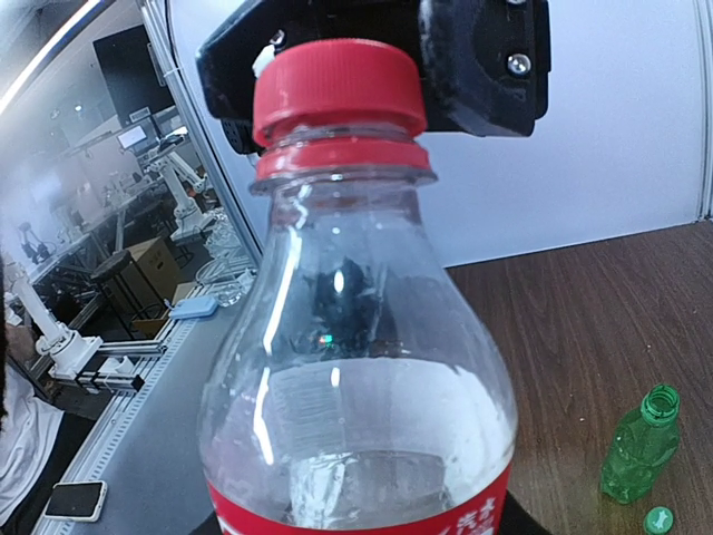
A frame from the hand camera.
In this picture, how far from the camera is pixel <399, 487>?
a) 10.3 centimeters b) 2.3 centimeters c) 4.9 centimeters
c
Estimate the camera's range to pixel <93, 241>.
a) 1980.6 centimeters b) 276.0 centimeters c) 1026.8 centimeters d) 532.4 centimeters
b
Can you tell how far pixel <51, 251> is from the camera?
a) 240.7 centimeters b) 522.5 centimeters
a
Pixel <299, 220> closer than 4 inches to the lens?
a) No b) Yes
b
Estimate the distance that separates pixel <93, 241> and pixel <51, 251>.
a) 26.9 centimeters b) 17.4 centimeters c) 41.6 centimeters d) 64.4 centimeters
c
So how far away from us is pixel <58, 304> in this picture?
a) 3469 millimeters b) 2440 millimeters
b
